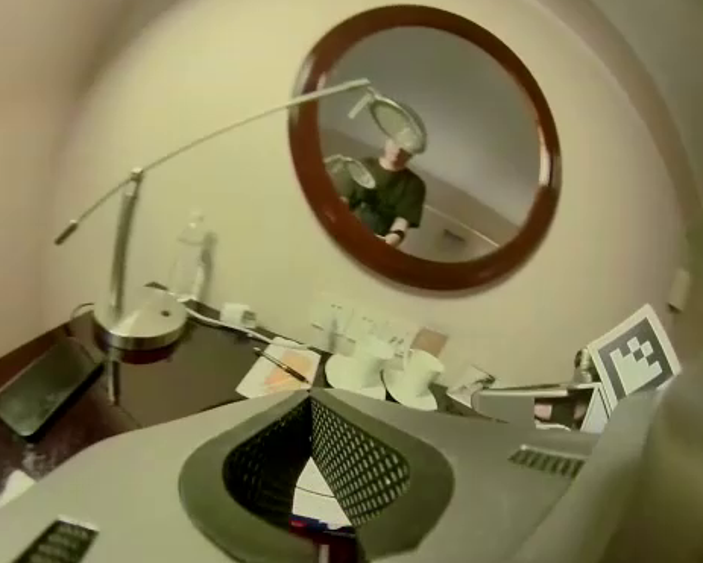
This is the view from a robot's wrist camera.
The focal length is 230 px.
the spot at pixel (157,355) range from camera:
0.290 metres
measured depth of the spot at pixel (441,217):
0.546 metres
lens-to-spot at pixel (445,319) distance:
0.628 metres
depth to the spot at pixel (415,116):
0.289 metres
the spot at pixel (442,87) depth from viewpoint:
0.470 metres
